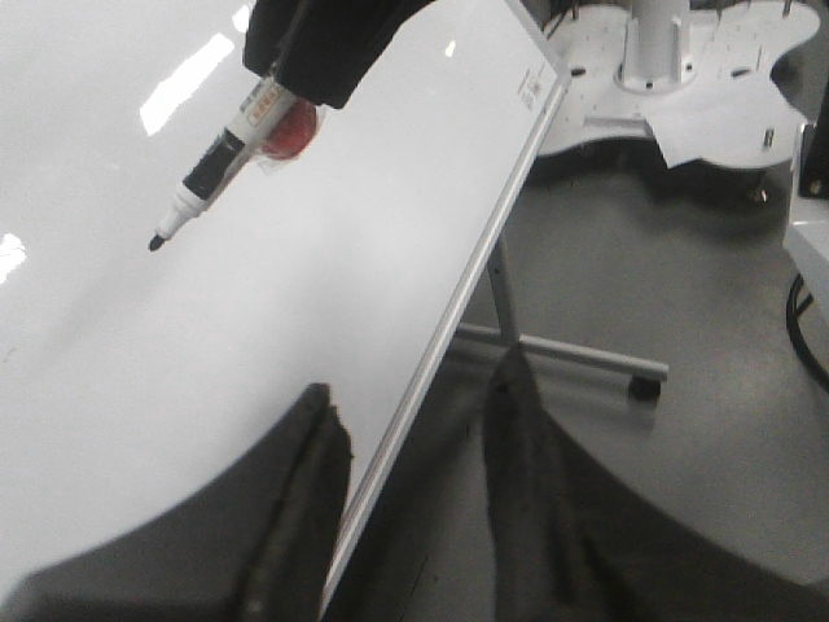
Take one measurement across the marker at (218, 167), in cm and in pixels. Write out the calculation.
True size ≈ 1.3 cm
Opposite edges: (203, 155), (231, 177)
Size in the image = √((231 - 203)² + (177 - 155)²) = 36 px
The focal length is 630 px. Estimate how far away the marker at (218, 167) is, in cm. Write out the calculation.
Distance = focal length × true size / size in the image = 630 × 1.3 / 36 = 22.8 cm
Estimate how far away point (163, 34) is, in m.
0.424
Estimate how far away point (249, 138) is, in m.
0.241
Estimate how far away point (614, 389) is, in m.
1.320
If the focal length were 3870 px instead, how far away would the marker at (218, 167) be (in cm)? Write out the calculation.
Distance = focal length × true size / size in the image = 3870 × 1.3 / 36 = 139.8 cm
